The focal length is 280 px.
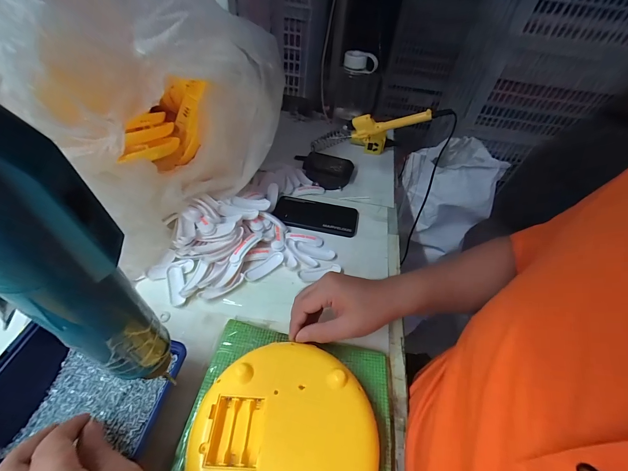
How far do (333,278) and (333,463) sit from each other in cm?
18.1

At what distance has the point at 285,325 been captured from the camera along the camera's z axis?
40.2cm

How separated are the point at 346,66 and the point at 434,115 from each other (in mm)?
311

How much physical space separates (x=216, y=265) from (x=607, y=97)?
1.899m

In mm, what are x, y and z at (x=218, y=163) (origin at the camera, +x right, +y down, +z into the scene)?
(-165, -124, 485)

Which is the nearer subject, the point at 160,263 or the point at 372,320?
the point at 372,320

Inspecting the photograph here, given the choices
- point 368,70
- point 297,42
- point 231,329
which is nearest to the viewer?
point 231,329

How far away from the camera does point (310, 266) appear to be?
466 millimetres

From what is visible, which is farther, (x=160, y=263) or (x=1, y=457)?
(x=160, y=263)

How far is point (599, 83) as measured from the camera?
1.282 m

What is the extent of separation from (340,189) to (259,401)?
0.441 metres

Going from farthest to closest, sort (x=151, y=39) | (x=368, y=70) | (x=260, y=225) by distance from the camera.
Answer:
1. (x=368, y=70)
2. (x=260, y=225)
3. (x=151, y=39)

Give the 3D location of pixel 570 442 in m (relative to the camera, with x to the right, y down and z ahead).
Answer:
(0.150, 0.121, 0.164)

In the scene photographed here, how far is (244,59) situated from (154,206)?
0.770 feet

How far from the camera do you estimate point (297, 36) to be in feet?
4.368

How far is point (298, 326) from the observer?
0.330 meters

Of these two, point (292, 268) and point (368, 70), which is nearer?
point (292, 268)

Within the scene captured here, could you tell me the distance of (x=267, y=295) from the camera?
430 mm

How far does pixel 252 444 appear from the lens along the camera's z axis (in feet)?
0.890

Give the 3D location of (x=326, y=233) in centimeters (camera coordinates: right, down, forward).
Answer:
(2.3, -0.4, 52.3)

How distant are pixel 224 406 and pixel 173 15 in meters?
0.383

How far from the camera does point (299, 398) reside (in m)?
0.293

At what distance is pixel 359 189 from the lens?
2.046 ft
